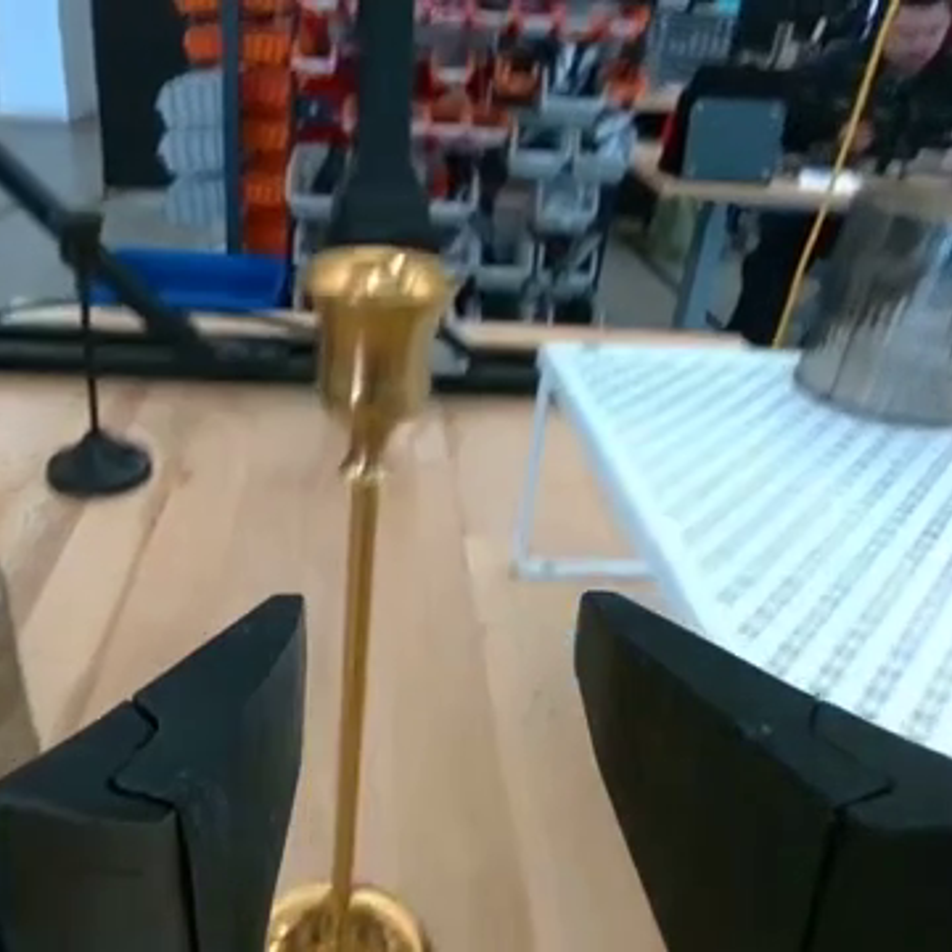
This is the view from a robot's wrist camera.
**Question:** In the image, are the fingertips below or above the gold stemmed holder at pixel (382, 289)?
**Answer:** below

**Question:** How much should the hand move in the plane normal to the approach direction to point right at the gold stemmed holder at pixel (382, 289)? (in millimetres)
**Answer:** 6mm left / 33mm up

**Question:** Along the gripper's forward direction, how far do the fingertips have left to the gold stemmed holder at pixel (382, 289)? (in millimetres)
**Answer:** roughly 69mm

